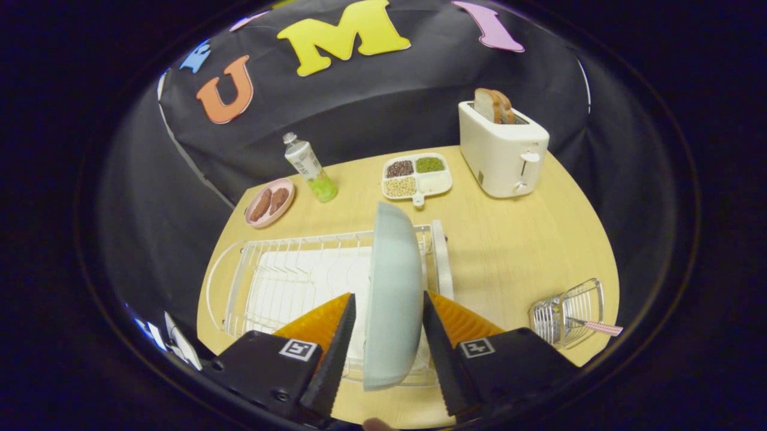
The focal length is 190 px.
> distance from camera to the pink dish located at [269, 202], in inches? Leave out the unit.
20.0
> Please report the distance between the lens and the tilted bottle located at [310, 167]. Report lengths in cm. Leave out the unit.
36.7
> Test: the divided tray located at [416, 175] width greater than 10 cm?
Yes.
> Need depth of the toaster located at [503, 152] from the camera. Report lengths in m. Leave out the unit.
0.261
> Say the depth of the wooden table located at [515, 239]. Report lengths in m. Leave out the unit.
0.295
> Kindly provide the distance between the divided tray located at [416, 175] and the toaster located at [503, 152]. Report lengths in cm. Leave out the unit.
21.6
